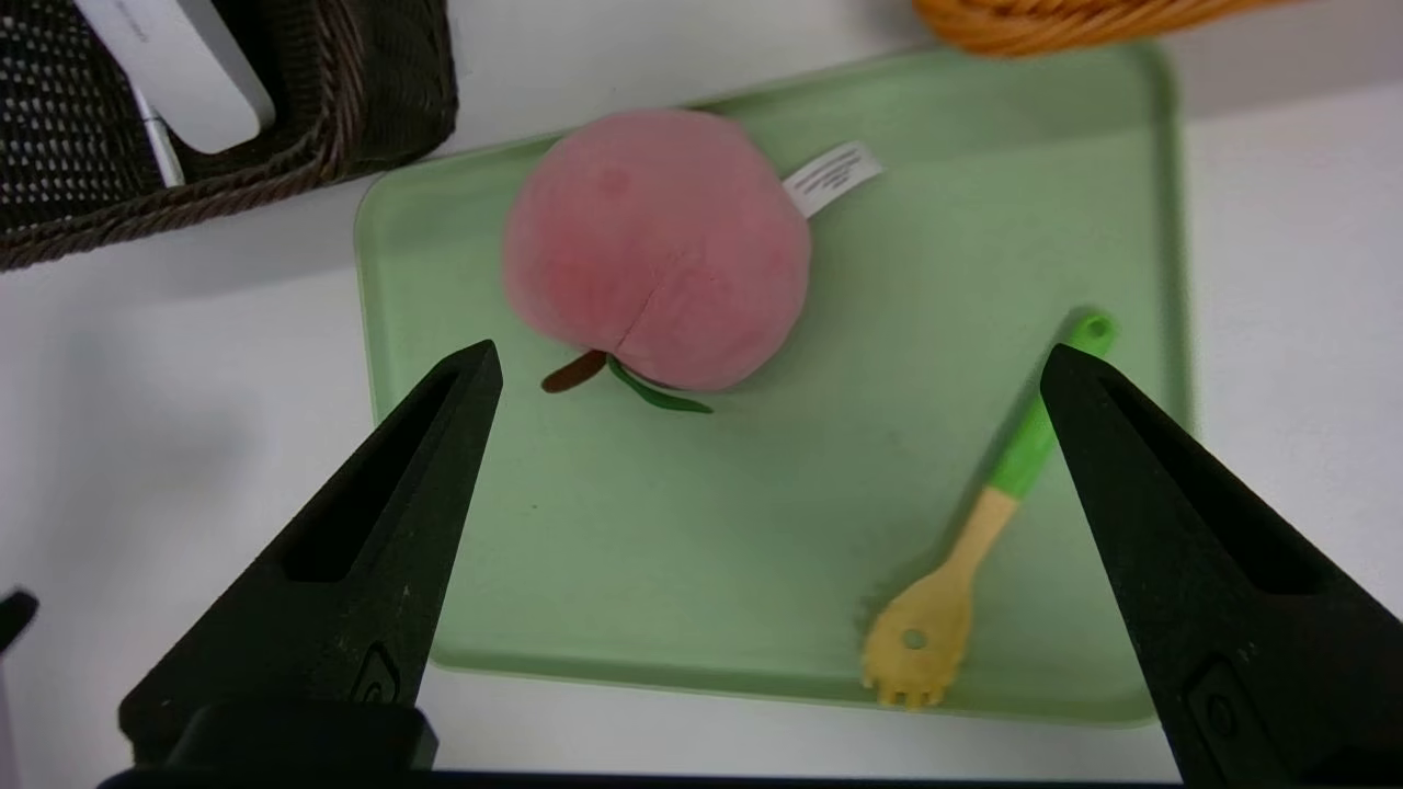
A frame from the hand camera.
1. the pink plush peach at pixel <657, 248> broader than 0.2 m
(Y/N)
N
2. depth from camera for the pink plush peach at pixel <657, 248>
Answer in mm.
approx. 243 mm
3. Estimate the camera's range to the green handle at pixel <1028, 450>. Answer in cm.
approx. 27.3 cm
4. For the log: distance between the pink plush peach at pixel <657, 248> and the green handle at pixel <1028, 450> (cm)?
approx. 16.1 cm
